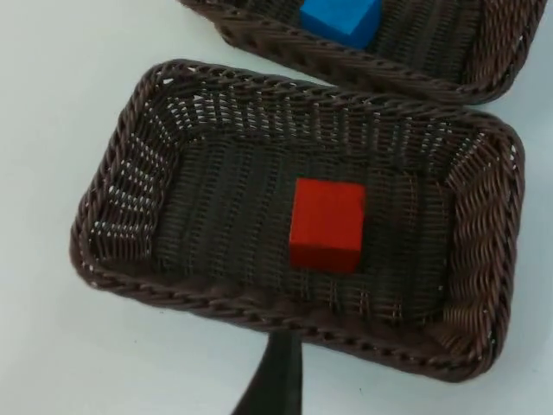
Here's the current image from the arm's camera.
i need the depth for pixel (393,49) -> Roughly 46.7 centimetres.
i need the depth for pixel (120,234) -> Roughly 39.1 centimetres.
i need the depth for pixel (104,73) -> Roughly 50.1 centimetres.
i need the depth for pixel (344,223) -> Roughly 35.6 centimetres.
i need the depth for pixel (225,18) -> Roughly 42.8 centimetres.
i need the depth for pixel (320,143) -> Roughly 42.4 centimetres.
